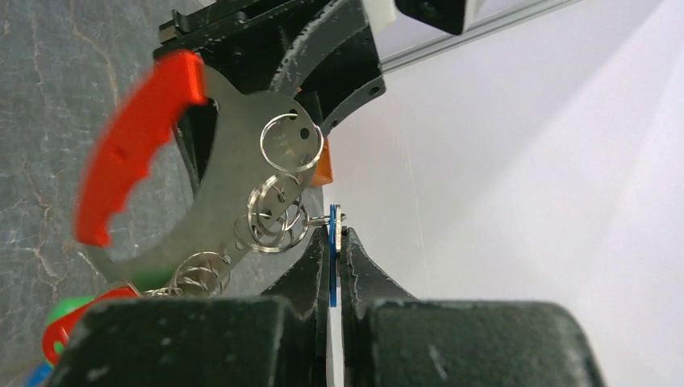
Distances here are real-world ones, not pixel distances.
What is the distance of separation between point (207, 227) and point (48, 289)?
0.325m

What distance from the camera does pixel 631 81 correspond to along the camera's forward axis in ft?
2.241

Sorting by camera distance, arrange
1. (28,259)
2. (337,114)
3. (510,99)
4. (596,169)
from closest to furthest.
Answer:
(337,114) → (28,259) → (596,169) → (510,99)

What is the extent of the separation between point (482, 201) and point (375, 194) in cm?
25.3

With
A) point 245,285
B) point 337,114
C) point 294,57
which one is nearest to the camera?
point 294,57

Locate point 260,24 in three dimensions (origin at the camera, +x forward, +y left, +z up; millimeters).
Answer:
(149, 34, 73)

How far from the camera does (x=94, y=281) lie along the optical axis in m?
0.390

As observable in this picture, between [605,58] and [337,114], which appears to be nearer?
[337,114]

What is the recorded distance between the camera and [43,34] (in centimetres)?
40.1

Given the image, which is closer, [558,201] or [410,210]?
[558,201]

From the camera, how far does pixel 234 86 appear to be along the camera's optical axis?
15.4cm

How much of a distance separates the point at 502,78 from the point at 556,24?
16.0cm

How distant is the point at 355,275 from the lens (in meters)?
0.093

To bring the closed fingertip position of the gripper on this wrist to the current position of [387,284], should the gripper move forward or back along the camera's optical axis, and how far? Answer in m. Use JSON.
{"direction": "back", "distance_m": 0.062}

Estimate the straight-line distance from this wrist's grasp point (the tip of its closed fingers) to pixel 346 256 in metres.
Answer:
0.041

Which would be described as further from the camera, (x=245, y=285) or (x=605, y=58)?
(x=605, y=58)

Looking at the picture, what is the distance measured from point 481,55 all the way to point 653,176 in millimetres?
436

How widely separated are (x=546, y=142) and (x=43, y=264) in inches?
33.30

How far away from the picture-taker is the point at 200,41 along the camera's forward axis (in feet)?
0.503

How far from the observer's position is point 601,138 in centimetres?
68.4

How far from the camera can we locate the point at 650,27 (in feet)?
2.265

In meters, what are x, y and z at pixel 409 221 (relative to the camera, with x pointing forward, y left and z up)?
(0.823, -0.163, -0.063)

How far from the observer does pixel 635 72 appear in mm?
684

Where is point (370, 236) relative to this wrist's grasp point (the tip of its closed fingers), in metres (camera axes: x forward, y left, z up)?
(0.707, -0.076, -0.086)

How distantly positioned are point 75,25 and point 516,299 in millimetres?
837

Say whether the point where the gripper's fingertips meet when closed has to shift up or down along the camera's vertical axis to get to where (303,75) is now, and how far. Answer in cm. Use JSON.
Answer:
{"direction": "up", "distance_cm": 7.1}

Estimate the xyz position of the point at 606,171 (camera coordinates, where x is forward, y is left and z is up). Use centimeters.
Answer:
(66.7, -51.5, 4.5)
